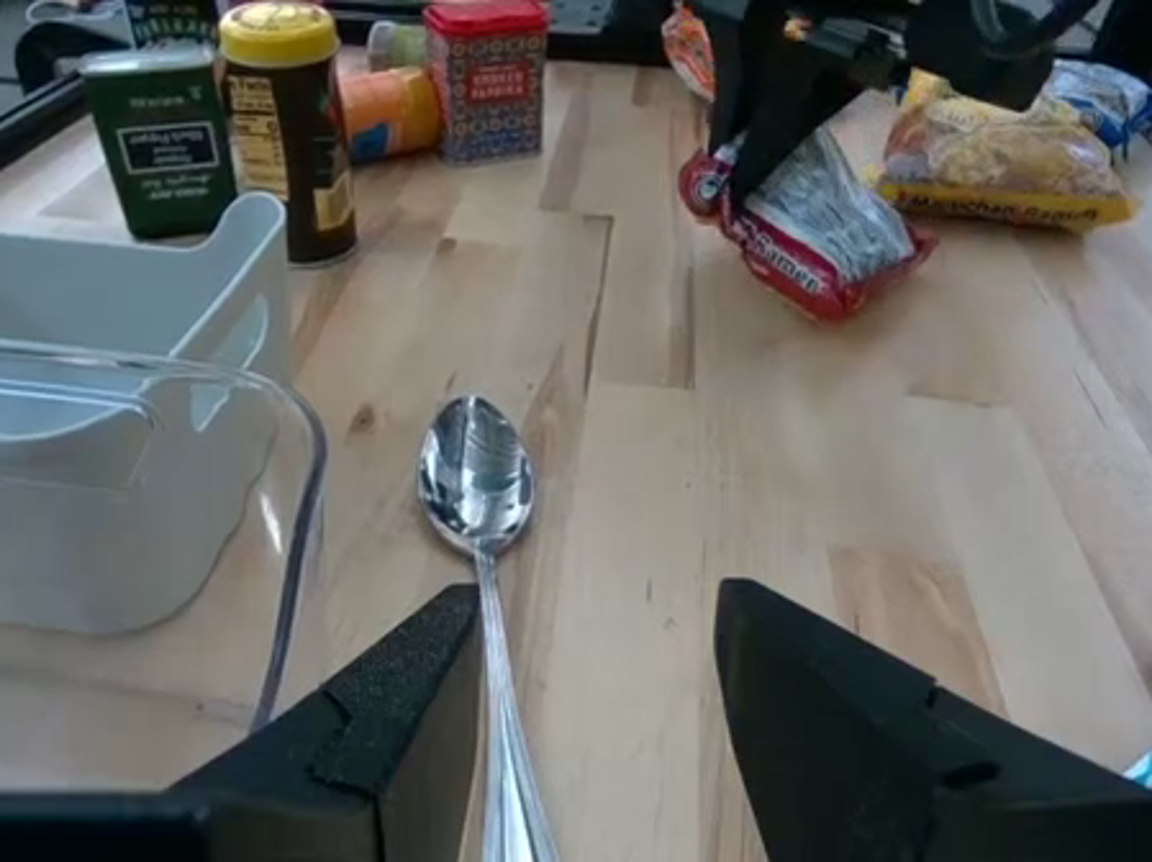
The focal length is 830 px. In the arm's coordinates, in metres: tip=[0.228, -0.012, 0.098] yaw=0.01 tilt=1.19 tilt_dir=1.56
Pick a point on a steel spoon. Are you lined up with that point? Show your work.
Steel spoon: at (475, 483)
Going straight down, the gripper lands: below the image
Error right in the image ~ -0.023 m
Error up in the image ~ 0.132 m
Image right, in the arm's axes = (cos(yaw), sin(yaw)) = (cos(0.01), sin(0.01)) = (1.000, 0.010)
Image up, in the arm's axes = (-sin(yaw), cos(yaw)) = (-0.010, 1.000)
Move = error right * image right + error up * image up = -0.023 * (1.000, 0.010) + 0.132 * (-0.010, 1.000) = (-0.024, 0.132) m
Goal = tip + move = (0.228, -0.012) + (-0.024, 0.132) = (0.204, 0.120) m
Distance to move = sqrt((-0.024)**2 + 0.132**2) = 0.134 m
Lined up (within 0.02 m)? 0.134 >= 0.02, so no
